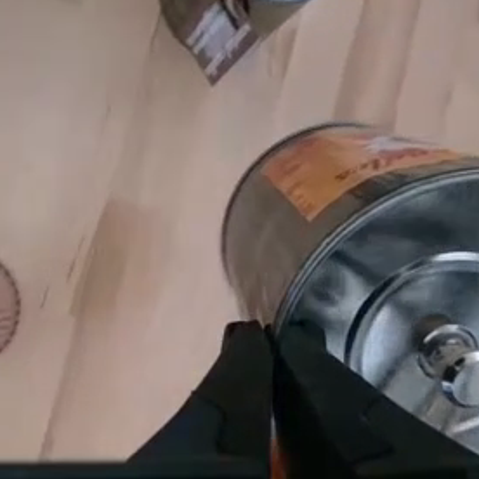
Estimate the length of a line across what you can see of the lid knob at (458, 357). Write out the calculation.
Actual span ≈ 1.1 cm
Endpoints: (437, 379), (476, 340)
Apparent span = sqrt((476 - 437)^2 + (379 - 340)^2) = 55 px
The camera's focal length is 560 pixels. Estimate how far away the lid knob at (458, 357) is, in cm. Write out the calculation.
Depth = focal length * actual span / apparent span = 560 * 1.1 / 55 = 11.2 cm
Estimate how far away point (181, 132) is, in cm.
35.7
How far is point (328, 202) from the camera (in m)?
0.107
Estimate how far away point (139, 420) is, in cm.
35.0
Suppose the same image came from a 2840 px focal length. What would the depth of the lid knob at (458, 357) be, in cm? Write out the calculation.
Depth = focal length * actual span / apparent span = 2840 * 1.1 / 55 = 56.8 cm
